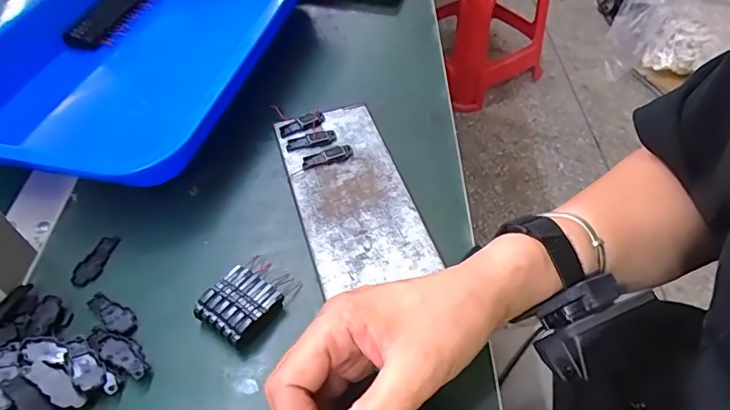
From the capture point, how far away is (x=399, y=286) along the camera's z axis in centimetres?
25.2

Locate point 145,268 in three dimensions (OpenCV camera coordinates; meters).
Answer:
(-0.148, 0.043, 0.344)

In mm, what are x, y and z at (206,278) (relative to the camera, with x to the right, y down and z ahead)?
(-105, 49, 339)

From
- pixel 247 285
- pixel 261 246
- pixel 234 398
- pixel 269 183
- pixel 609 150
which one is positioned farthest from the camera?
pixel 609 150

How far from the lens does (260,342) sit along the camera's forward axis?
309 mm

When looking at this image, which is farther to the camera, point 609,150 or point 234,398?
point 609,150

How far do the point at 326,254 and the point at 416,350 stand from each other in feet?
0.41

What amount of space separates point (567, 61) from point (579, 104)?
8.29 inches

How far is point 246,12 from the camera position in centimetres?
69.5

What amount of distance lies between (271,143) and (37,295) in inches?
7.67

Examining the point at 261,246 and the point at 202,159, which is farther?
the point at 202,159

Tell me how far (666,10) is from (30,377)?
164.1 centimetres

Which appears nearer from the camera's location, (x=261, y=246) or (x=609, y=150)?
(x=261, y=246)

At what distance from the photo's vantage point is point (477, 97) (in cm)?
143.9

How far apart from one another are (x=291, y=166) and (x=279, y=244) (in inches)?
2.66

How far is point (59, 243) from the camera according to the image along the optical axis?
1.183ft

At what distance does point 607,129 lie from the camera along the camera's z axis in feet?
4.62

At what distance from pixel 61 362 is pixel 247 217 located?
0.14 m

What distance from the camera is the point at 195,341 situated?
1.021 feet

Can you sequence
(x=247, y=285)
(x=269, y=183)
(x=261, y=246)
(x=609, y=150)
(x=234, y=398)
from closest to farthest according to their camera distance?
1. (x=234, y=398)
2. (x=247, y=285)
3. (x=261, y=246)
4. (x=269, y=183)
5. (x=609, y=150)

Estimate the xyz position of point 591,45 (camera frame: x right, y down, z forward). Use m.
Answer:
(0.738, -0.518, 1.660)

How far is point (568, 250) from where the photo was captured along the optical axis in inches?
11.32

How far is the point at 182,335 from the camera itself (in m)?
0.31
